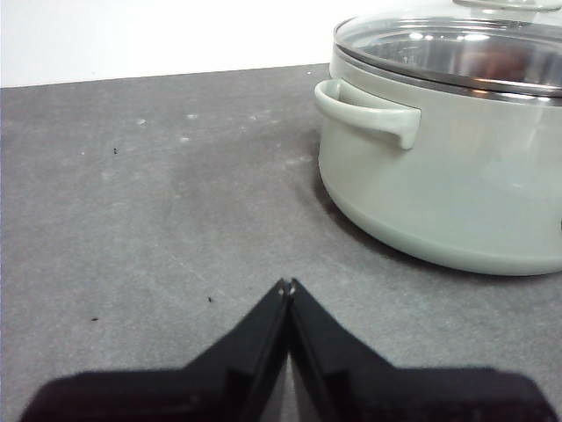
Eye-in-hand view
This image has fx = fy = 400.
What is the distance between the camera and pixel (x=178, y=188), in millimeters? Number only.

377

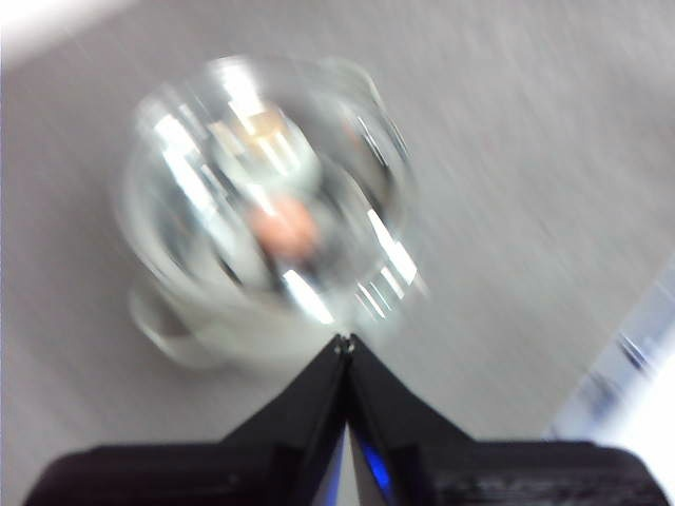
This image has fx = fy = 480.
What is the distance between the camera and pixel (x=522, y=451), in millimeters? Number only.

56

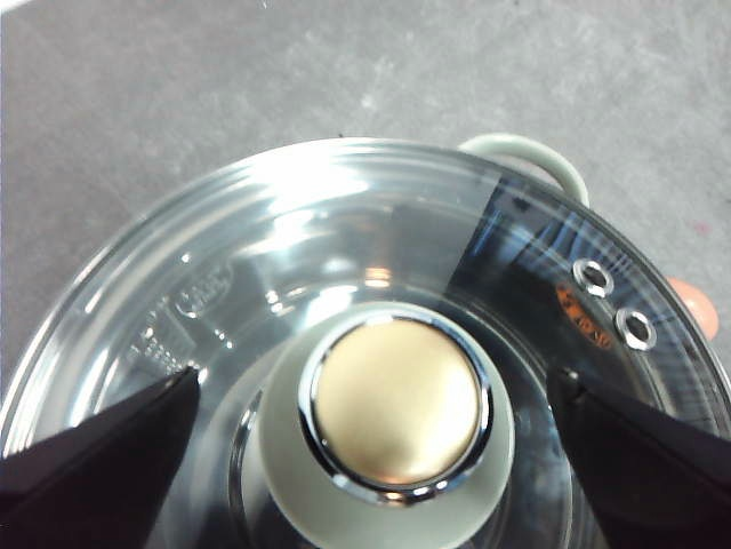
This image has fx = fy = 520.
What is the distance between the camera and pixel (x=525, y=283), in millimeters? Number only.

227

